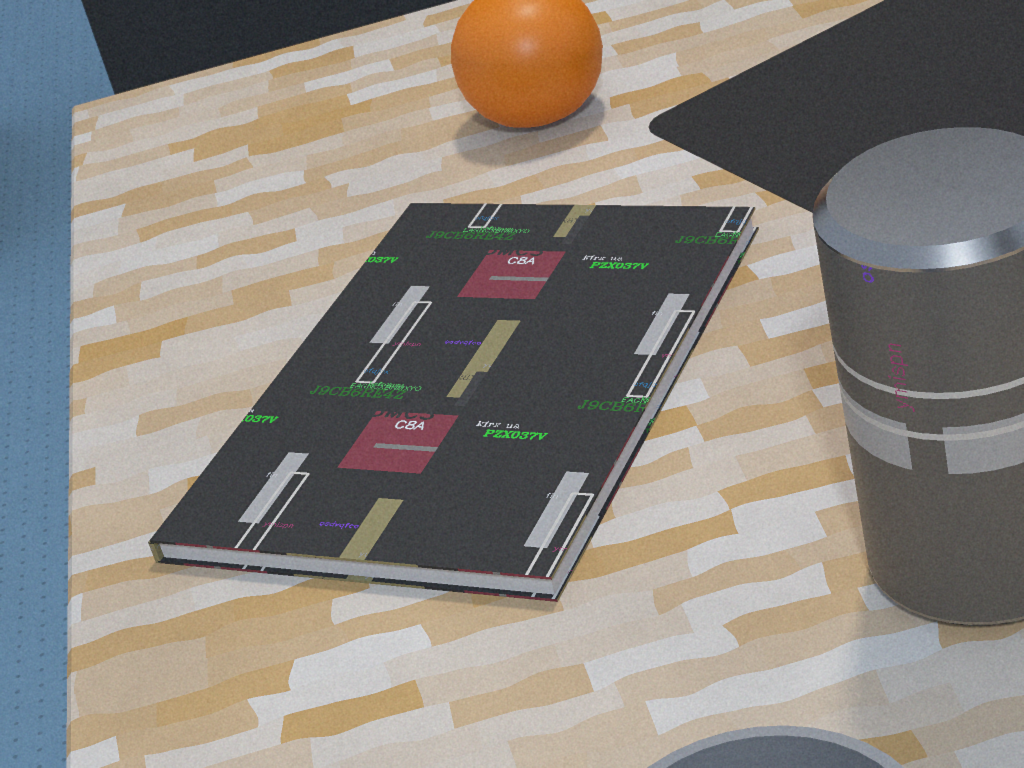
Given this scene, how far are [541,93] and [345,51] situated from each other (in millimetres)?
166

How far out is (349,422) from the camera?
719 mm

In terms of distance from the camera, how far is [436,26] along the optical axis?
39.13 inches

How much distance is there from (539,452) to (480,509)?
31 millimetres

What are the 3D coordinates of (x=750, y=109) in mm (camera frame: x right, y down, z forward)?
(95, -109, 859)

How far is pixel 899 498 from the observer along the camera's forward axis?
1.862ft

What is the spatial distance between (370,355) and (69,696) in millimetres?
168

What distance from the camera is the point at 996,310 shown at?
525 mm

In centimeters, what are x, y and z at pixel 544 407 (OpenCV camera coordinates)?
(1.1, 0.8, 70.1)

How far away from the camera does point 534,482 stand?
2.192ft

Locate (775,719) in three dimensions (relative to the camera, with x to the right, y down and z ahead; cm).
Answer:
(7.0, 8.9, 57.3)

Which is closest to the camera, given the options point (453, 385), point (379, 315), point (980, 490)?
point (980, 490)

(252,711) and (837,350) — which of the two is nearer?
(837,350)

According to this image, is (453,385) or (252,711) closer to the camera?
(252,711)

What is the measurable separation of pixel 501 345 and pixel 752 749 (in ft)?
0.970

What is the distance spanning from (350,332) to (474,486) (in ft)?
0.378

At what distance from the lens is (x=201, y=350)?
0.798 meters

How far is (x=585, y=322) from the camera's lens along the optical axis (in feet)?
2.421

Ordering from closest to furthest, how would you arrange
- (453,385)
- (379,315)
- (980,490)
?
1. (980,490)
2. (453,385)
3. (379,315)

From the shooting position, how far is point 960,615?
1.904 feet

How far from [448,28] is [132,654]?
422 mm

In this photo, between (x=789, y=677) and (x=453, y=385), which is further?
(x=453, y=385)

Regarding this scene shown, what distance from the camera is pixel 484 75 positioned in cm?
85.8
